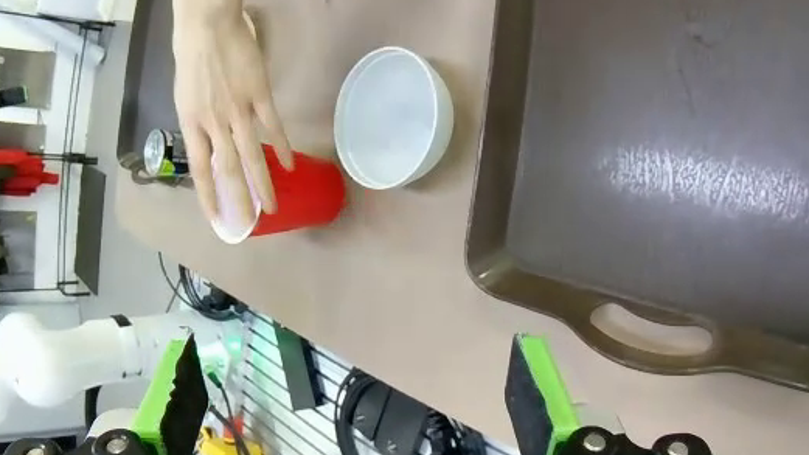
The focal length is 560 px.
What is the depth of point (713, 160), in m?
0.290
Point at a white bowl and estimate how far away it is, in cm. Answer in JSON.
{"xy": [393, 118], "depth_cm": 48.7}
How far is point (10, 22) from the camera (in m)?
3.550
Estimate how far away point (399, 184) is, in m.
0.424
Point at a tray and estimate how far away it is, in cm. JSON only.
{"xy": [656, 180], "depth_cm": 32.0}
